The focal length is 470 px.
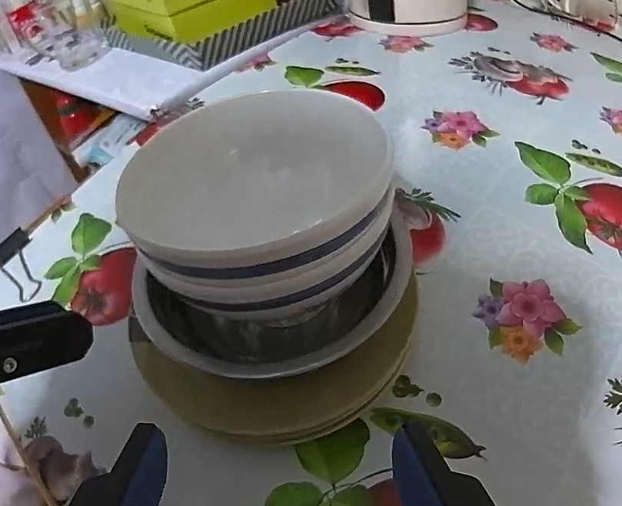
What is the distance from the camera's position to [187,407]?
0.196 metres

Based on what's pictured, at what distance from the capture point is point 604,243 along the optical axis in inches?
10.44

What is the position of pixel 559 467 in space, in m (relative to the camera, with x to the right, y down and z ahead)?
(0.119, 0.096, 0.183)

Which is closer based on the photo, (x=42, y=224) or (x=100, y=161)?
(x=42, y=224)

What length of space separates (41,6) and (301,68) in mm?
476

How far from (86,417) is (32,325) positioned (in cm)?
12.0

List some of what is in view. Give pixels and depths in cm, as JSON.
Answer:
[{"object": "white-rimmed shallow metal bowl", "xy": [201, 344], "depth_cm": 19.4}]

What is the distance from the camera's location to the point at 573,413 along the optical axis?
199 mm

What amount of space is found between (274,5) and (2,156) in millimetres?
796

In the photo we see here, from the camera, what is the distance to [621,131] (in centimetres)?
34.1

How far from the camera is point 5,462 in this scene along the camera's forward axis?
16.17 inches

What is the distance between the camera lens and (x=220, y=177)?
0.204 meters

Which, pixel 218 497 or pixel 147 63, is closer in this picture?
pixel 218 497

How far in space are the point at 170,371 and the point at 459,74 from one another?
375mm

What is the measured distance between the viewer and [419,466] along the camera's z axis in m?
0.097

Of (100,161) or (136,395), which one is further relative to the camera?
(100,161)

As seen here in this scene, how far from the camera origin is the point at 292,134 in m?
0.207

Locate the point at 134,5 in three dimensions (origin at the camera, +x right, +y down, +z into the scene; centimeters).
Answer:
(-22.6, -33.8, 54.1)
